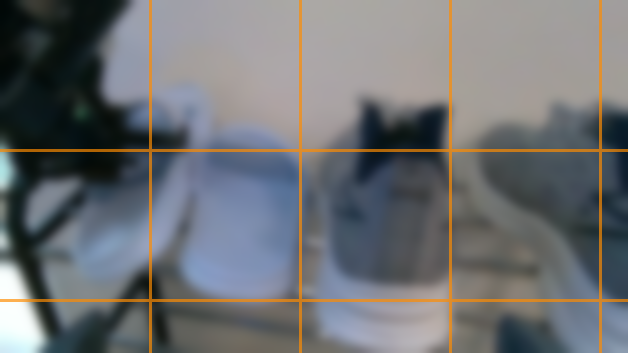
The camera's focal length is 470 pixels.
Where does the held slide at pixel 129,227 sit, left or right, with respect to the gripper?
Left for the held slide at pixel 129,227.
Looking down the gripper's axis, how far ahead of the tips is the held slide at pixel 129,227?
The held slide at pixel 129,227: 205 millimeters.
